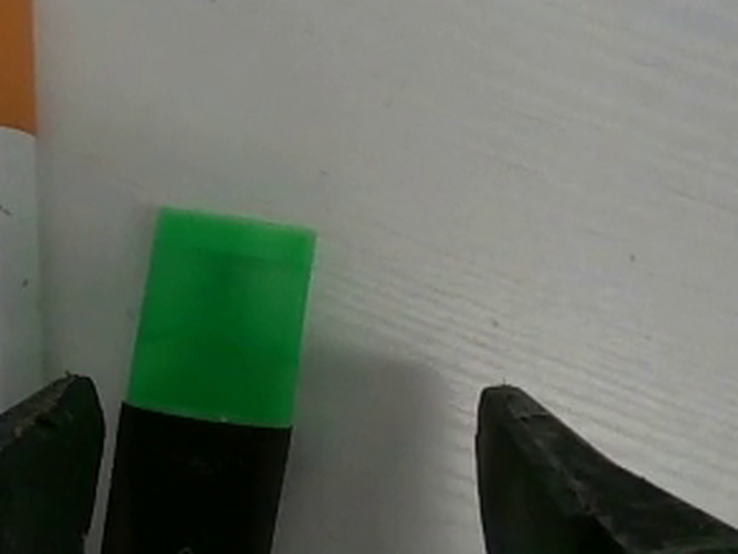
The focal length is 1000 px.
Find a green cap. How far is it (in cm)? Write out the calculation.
Position in the image: (228, 279)
Edges: (208, 417), (236, 220)
Size in pixels = sqrt((236 - 208)**2 + (417 - 220)**2) = 199 px
Actual size ~ 3.2 cm
Depth = focal length * actual size / size in pixels = 1000 * 3.2 / 199 = 16.1 cm
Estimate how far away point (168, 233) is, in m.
0.16
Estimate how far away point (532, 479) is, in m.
0.11
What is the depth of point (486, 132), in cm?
17.5
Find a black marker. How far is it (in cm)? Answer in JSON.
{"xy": [205, 418], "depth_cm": 15.3}
